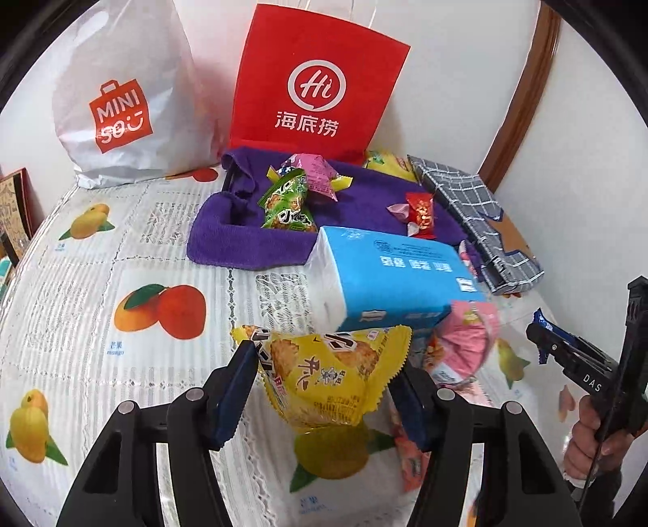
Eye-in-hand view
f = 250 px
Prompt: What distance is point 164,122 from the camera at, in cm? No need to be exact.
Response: approximately 22 centimeters

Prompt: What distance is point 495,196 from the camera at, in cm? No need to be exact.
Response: approximately 59 centimeters

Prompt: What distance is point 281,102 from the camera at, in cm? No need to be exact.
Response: approximately 29 centimeters

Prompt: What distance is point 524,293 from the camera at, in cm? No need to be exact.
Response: approximately 36 centimeters

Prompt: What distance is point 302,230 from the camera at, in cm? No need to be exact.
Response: approximately 24 centimeters

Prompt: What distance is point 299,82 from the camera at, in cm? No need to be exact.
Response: approximately 27 centimeters

